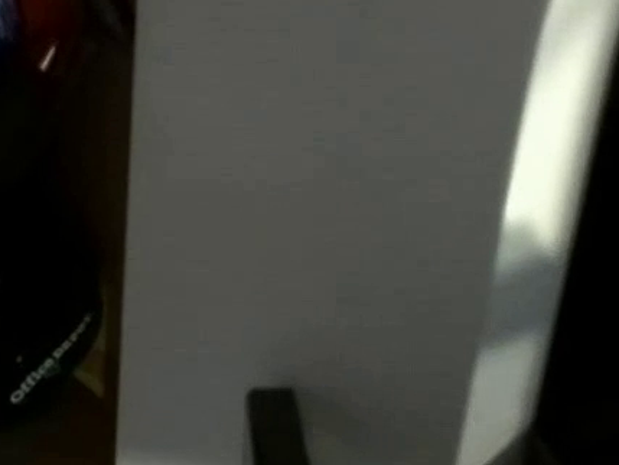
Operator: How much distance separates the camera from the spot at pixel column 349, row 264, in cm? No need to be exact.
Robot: 16
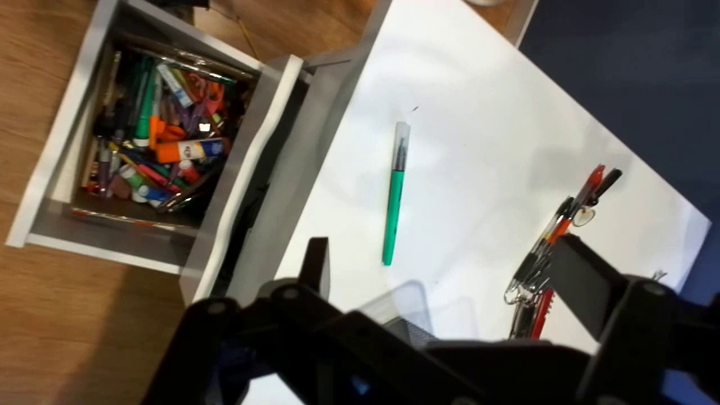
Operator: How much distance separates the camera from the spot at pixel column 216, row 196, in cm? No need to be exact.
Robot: 55
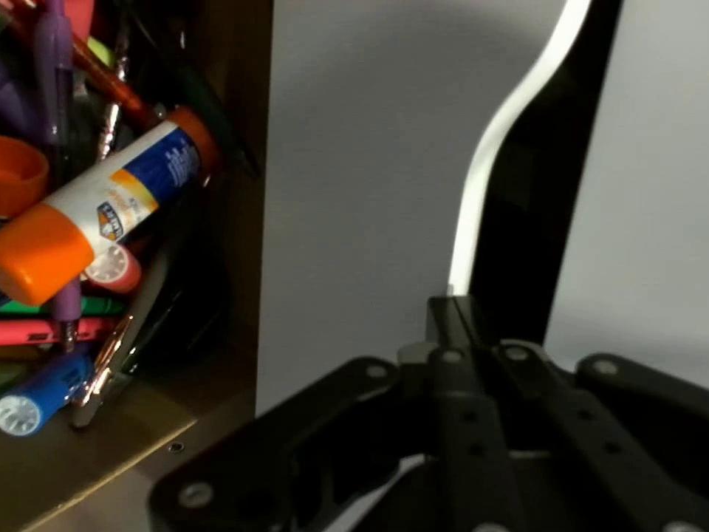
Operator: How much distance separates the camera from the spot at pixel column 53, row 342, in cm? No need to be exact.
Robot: 24
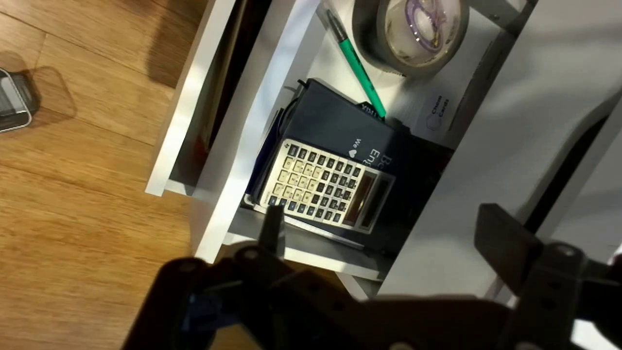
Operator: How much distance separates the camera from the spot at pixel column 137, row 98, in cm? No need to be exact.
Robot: 74
